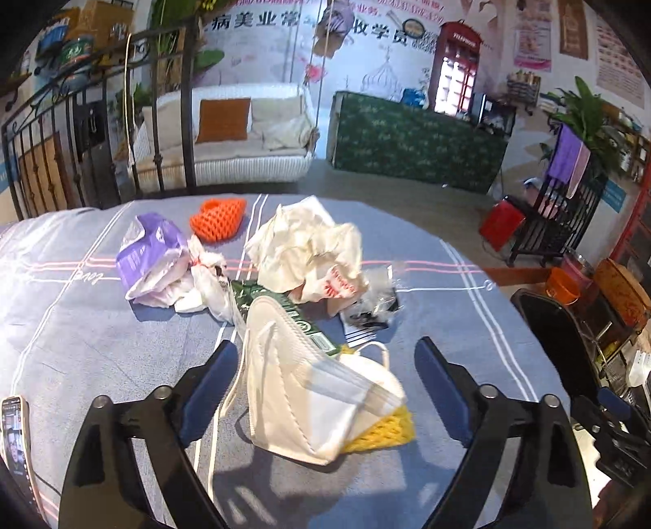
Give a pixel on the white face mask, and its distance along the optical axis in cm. 309,399, 11.2 centimeters
